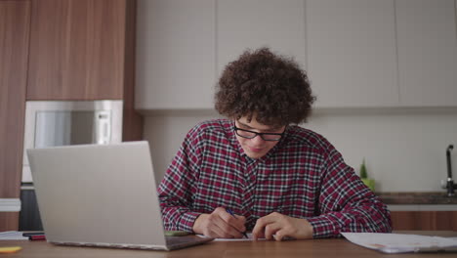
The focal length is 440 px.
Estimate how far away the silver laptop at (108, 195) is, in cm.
93.1
